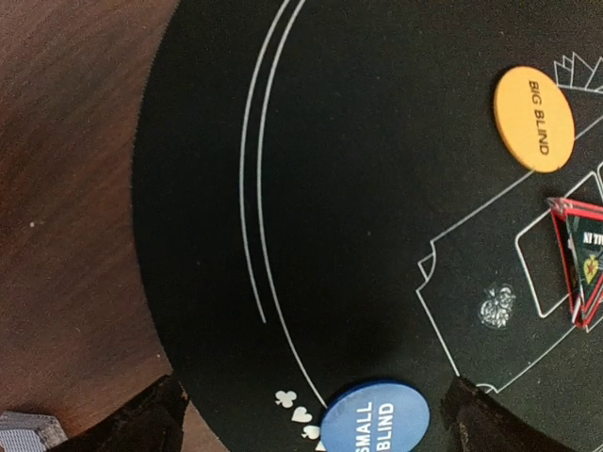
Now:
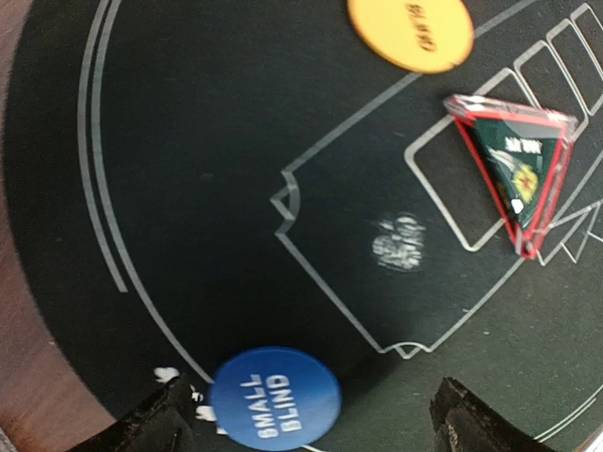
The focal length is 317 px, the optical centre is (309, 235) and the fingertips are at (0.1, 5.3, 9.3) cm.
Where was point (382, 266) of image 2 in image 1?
[482, 324]
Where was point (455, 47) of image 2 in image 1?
[561, 152]
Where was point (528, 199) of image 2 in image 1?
[589, 280]
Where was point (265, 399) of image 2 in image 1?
[369, 423]
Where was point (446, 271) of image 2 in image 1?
[522, 331]
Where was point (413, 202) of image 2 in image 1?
[512, 277]
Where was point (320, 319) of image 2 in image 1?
[430, 361]
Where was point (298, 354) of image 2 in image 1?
[407, 388]
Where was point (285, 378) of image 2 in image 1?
[392, 406]
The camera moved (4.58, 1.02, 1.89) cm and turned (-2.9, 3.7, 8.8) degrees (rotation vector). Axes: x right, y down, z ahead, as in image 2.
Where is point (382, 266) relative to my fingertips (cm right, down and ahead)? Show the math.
Match in image 1: (482, 324)
Lens distortion: too large to triangulate
Depth ≈ 10.6 cm
Right of the camera = (x - centre x) × depth / focal length = (382 - 309) × 10.6 / 317 = 2.4 cm
Down from the camera = (y - centre y) × depth / focal length = (266 - 235) × 10.6 / 317 = 1.0 cm
From the fingertips = (right, down, depth) - fingertips = (2.4, 1.0, 10.6) - (0.1, 5.3, 9.3) = (2.3, -4.3, 1.3) cm
Between the fingers? no
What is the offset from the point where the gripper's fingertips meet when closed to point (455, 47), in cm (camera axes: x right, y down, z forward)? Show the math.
Match in image 1: (561, 152)
Lens distortion: too large to triangulate
Depth ≈ 9.8 cm
Right of the camera ≈ 5.6 cm
Down from the camera ≈ -7.2 cm
From the fingertips = (right, down, depth) - fingertips = (5.6, -7.2, 9.8) - (0.1, 5.3, 9.3) = (5.5, -12.5, 0.5) cm
Between the fingers? no
